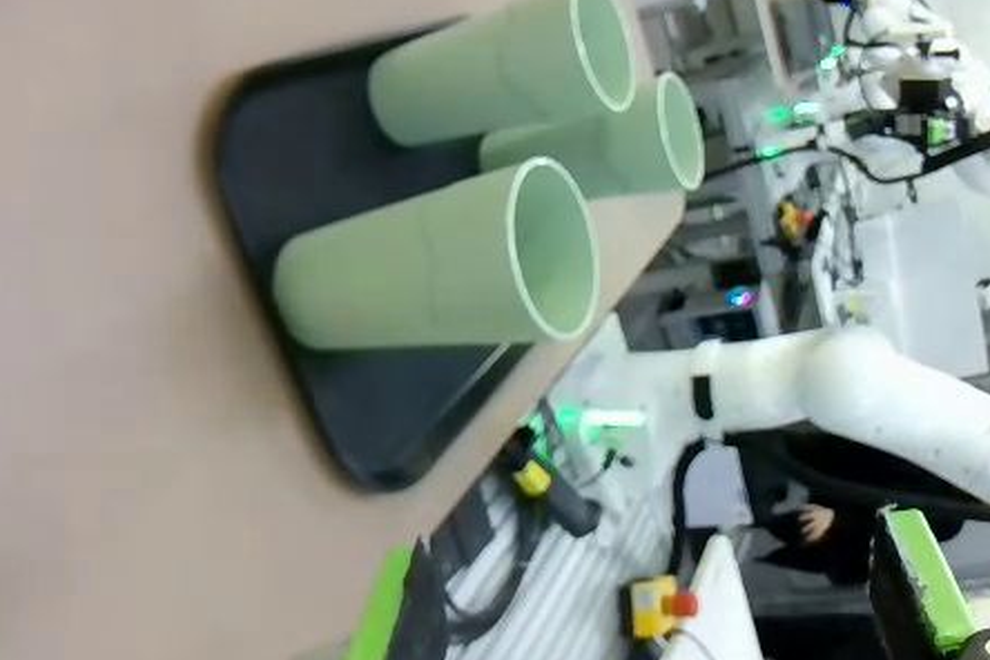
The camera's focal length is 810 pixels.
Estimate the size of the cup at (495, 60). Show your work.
Physical size ≈ 17.1 cm
Edge pixels: (372, 82), (628, 37)
Size in the image = sqrt((628 - 372)^2 + (82 - 37)^2) = 260 px
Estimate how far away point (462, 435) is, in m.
0.553
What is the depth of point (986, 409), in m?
0.843
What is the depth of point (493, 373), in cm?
59.3
